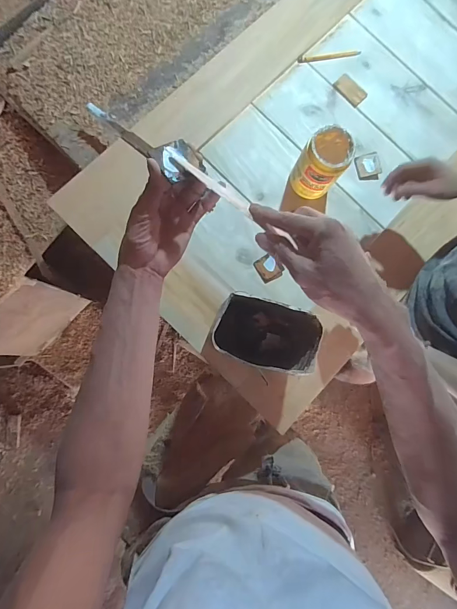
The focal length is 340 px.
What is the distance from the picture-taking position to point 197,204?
46.8cm

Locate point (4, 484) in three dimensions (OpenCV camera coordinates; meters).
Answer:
(-0.918, 0.739, 1.389)

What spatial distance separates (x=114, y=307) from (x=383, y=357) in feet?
1.051

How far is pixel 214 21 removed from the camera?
2.787 ft

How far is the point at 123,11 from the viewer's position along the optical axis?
82.0 centimetres

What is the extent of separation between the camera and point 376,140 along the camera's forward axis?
0.794 meters

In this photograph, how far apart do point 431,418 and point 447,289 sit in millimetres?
365

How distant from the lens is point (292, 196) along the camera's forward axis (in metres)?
0.774

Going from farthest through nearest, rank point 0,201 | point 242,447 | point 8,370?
point 8,370 > point 0,201 > point 242,447

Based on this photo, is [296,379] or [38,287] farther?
[38,287]

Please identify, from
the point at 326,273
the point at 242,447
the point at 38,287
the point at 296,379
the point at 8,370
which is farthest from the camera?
the point at 8,370

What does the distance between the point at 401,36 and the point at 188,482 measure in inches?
46.93

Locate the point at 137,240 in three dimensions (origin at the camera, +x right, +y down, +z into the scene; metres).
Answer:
(-0.115, -0.081, 0.429)

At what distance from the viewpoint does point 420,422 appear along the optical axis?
33.7 cm

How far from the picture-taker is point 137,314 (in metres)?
0.436

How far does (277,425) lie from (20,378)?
1236mm

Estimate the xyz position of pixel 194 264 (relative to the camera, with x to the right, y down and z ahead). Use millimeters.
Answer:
(-72, -87, 725)

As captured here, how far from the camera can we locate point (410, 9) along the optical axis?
85.8 cm

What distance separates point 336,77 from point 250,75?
8.14 inches

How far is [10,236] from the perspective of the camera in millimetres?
919

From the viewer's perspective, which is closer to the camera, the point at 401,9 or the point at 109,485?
the point at 109,485

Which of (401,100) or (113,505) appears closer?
(113,505)

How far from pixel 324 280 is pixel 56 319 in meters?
1.167
